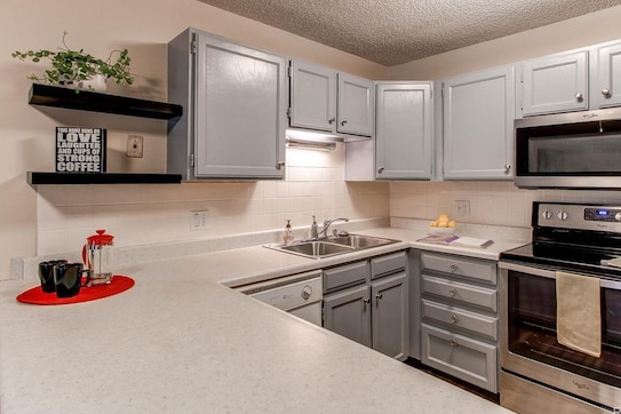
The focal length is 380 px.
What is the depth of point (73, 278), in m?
1.411
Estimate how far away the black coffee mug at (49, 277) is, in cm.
143.0
